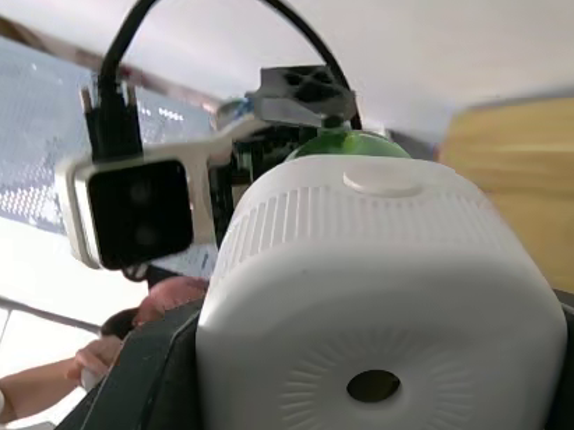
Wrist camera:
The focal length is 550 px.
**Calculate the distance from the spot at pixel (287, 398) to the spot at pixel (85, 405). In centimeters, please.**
roughly 3.0 cm

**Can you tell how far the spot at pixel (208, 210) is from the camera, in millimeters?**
roughly 224 mm

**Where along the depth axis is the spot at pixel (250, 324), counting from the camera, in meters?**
roughly 0.076 m

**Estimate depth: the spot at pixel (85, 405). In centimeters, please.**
roughly 6.6 cm

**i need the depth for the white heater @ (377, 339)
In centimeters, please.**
roughly 7.7 cm

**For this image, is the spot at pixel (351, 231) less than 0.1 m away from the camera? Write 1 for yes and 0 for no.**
1

